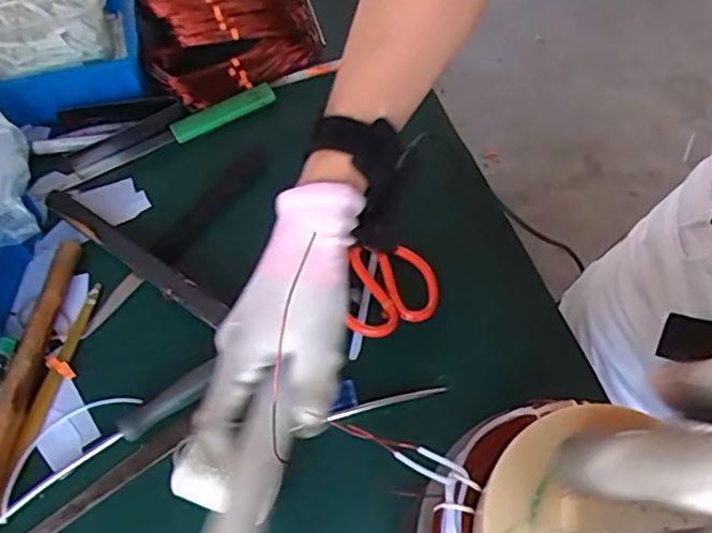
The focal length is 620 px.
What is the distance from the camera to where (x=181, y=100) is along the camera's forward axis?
66.7 cm

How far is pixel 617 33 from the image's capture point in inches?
68.56

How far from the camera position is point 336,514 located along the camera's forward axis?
45.1cm

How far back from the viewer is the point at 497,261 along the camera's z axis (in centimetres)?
56.1

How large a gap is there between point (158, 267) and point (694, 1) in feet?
5.869

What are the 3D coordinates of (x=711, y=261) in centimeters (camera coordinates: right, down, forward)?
(21.9, -0.3, 38.0)

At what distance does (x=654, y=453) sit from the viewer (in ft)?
0.568

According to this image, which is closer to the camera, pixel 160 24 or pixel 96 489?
pixel 96 489

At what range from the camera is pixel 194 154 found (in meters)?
0.660

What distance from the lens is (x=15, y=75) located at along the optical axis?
0.627m

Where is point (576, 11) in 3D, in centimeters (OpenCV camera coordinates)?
(65.2, -75.5, 183.5)

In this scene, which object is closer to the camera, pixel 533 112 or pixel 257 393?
pixel 257 393

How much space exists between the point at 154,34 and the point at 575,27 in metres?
1.466

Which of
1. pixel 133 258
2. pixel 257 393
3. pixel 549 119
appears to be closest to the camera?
pixel 257 393

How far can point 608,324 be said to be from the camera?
0.530 m

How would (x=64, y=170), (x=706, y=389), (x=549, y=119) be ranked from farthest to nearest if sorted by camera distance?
(x=549, y=119)
(x=64, y=170)
(x=706, y=389)

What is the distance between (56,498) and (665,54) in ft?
5.871

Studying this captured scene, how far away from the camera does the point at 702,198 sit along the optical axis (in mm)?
402

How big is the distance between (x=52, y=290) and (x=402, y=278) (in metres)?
0.306

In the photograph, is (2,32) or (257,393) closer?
(257,393)

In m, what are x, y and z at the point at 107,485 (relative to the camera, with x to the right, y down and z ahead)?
(-0.192, 0.169, 0.483)

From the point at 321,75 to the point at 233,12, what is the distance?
11.8cm

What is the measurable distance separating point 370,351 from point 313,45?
0.394m
